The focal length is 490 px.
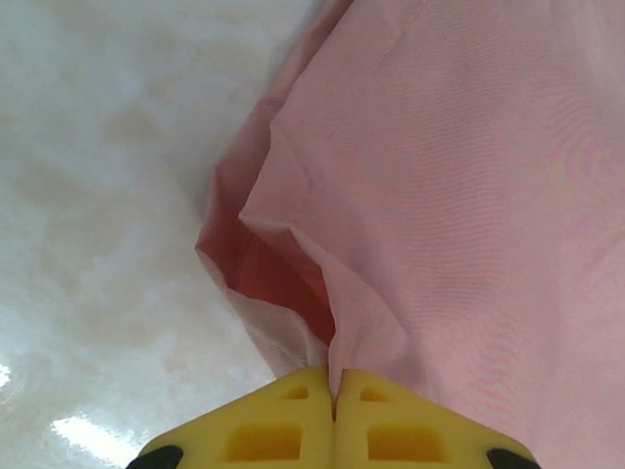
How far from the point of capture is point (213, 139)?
0.142m

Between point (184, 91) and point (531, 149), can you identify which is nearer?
point (184, 91)

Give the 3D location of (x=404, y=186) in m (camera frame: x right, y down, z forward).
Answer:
(0.030, -0.015, 0.159)

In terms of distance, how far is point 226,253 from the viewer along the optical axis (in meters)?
0.143

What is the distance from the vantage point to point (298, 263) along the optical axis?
0.146 m

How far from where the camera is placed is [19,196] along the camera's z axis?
12.9 cm

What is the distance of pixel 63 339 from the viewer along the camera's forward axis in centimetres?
13.6

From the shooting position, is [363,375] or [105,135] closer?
[363,375]

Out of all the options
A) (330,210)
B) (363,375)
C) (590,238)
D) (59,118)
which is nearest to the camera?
(363,375)

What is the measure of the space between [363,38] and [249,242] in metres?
0.072

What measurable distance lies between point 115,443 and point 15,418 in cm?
2.7

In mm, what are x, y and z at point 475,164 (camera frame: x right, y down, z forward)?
(55, -24, 163)

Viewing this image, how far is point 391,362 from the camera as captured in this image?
15.9cm

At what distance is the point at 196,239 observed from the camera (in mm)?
143

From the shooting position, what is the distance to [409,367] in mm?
162

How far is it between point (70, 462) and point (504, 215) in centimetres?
15.3

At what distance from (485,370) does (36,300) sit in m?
0.143
